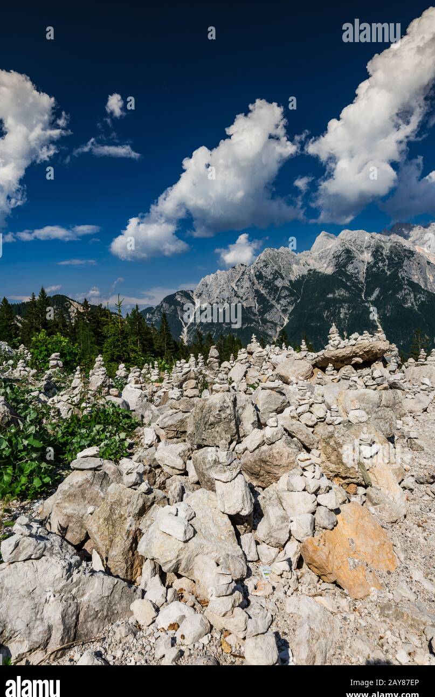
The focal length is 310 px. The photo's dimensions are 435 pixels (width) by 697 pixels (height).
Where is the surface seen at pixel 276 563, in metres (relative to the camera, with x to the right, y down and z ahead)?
(1.56, 5.69, 8.32)

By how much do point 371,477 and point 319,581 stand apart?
13.9 ft

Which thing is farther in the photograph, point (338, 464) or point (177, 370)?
point (177, 370)

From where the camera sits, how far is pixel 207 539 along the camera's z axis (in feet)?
25.3

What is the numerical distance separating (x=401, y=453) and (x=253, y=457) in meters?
6.77

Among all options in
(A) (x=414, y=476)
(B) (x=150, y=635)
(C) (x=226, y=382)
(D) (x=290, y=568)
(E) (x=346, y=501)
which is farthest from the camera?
(C) (x=226, y=382)

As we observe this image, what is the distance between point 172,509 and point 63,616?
280 centimetres

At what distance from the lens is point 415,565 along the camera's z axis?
879 cm

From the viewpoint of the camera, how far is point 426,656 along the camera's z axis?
650 centimetres

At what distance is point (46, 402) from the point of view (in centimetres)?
1580

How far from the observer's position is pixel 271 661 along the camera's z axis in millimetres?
5969

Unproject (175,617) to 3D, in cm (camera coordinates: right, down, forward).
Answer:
(-86, 545, 636)

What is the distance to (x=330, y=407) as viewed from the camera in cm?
1264

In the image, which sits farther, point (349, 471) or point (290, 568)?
point (349, 471)

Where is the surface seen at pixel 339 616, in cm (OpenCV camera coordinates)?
(285, 627, 742)

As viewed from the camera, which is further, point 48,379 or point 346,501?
point 48,379

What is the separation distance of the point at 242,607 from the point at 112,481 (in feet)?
15.0

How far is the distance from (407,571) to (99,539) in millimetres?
8205

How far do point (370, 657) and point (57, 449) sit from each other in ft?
35.7

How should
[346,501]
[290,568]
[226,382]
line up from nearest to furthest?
[290,568]
[346,501]
[226,382]

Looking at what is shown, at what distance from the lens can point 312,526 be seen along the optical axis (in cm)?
886

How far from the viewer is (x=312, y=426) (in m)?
11.9

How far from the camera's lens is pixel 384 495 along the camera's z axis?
10.6 m
